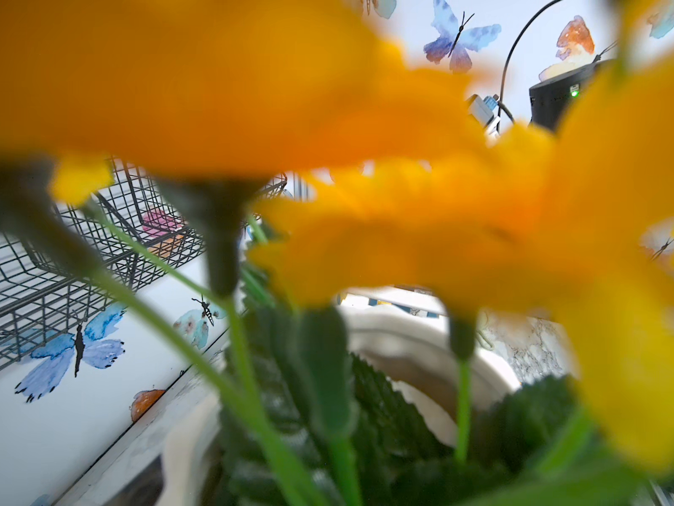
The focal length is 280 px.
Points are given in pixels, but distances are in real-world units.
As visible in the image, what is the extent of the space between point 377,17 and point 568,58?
15.42 inches

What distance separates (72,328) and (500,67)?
815 mm

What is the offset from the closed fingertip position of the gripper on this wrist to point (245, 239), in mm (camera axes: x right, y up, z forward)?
(-35, 56, -1)

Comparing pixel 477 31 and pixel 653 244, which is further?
pixel 477 31

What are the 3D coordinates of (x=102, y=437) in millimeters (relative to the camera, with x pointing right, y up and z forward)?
(-320, -237, 406)

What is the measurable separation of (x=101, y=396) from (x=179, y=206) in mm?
471

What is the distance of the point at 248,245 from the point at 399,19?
2.315ft

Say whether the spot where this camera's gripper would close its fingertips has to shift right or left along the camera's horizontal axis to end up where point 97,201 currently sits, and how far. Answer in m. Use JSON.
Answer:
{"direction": "left", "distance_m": 0.280}

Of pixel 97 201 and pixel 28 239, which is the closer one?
pixel 28 239

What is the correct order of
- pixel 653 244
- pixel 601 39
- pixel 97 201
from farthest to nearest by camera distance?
pixel 601 39 > pixel 97 201 > pixel 653 244

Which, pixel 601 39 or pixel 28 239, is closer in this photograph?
pixel 28 239

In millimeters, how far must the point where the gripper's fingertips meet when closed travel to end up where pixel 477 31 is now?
724

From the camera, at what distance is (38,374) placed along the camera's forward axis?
0.330 m

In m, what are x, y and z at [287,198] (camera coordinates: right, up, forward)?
(-0.013, 0.014, 0.078)

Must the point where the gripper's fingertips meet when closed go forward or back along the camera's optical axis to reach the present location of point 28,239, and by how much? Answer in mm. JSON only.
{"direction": "back", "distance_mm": 25}

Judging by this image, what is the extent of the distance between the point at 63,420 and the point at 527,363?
72.9cm

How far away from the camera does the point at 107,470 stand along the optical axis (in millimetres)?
379

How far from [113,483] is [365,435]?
462mm

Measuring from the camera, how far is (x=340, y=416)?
8.1 cm

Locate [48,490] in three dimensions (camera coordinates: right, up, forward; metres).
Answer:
(-0.340, -0.263, 0.355)

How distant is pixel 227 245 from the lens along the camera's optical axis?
2.83 inches

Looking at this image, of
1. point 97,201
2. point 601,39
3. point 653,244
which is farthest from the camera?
point 601,39

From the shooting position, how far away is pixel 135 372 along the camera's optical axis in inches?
17.26

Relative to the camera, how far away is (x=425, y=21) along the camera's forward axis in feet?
1.926

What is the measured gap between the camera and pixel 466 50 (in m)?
0.583

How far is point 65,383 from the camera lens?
0.356 meters

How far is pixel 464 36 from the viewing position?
575 mm
